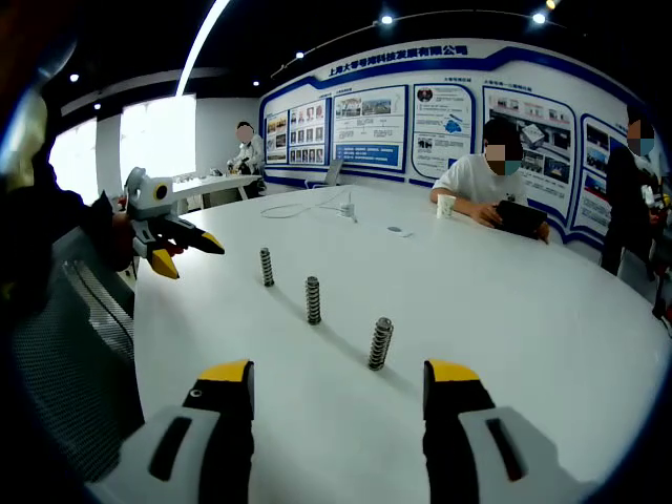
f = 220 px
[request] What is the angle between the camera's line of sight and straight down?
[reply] about 65°
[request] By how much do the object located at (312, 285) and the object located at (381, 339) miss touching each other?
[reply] about 7.8 centimetres
